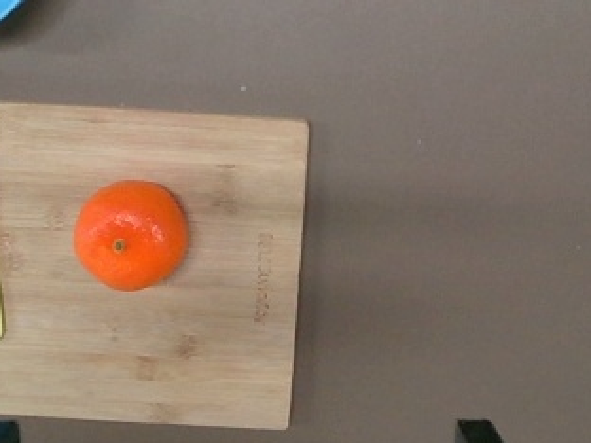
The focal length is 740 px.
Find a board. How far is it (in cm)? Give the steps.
Position in the image: (222, 324)
Edge pixels: (68, 417), (89, 108)
Apparent size = sqrt((89 - 68)^2 + (417 - 108)^2) = 310 px
True size ≈ 23.9 cm
Distance from the camera = focal length * true size / apparent size = 740 * 23.9 / 310 = 57.1 cm
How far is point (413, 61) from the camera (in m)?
0.535
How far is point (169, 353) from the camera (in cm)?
55.4
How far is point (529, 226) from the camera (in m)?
0.555
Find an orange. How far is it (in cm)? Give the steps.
Position in the image: (129, 233)
Edge pixels: (74, 235), (188, 235)
Apparent size = 188 - 74 = 114 px
True size ≈ 7.5 cm
Distance from the camera = focal length * true size / apparent size = 740 * 7.5 / 114 = 48.7 cm
